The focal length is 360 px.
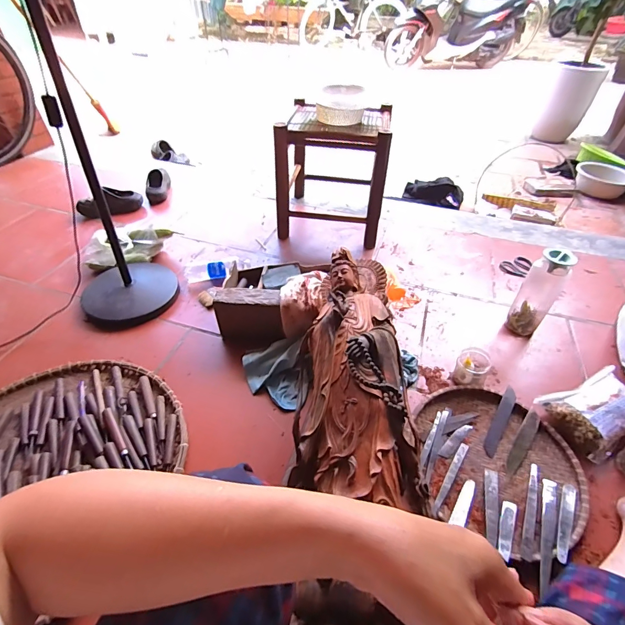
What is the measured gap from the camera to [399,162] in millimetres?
2233

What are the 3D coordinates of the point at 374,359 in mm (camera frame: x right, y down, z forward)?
(107, 82, 616)

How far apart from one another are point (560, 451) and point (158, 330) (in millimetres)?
1025

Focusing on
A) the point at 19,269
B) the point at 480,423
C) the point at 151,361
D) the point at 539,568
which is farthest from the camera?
the point at 19,269

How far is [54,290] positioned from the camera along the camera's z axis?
1.177 m

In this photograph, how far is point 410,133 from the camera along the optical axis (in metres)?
2.571

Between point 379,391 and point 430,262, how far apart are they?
0.801 metres

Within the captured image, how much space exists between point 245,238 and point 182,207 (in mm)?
444

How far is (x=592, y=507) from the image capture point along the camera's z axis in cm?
67.6

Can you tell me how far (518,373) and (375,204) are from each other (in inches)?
27.64

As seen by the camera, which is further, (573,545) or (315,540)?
(573,545)

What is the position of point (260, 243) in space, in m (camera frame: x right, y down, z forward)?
(-0.194, -0.262, 1.335)

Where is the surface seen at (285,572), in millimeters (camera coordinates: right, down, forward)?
(-15, 144, 198)

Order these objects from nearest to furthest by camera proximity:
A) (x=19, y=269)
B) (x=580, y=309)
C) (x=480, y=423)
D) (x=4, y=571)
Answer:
(x=4, y=571), (x=480, y=423), (x=580, y=309), (x=19, y=269)

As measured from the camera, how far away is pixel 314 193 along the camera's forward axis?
1674 millimetres

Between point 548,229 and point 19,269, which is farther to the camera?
point 548,229

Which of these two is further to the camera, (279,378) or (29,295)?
(29,295)

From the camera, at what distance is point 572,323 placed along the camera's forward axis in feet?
3.545

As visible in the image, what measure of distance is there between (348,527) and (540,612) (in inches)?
5.45

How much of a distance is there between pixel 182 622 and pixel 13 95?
2438 mm

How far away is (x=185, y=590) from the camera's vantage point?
0.205 meters

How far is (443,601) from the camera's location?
17.8 cm

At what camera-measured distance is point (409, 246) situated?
52.66 inches
